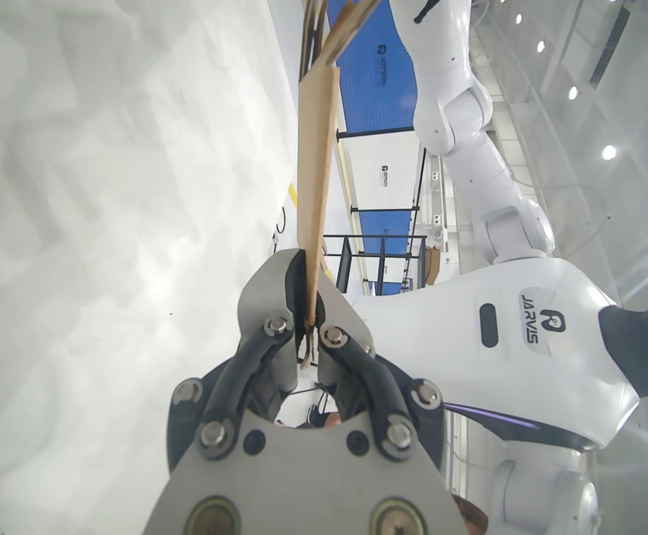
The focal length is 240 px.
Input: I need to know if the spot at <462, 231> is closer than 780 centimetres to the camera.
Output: Yes.
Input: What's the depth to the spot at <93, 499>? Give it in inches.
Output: About 7.4 inches.
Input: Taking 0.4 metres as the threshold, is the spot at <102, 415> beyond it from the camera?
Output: No.
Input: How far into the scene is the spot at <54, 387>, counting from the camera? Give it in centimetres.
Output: It's 16.8 centimetres away.
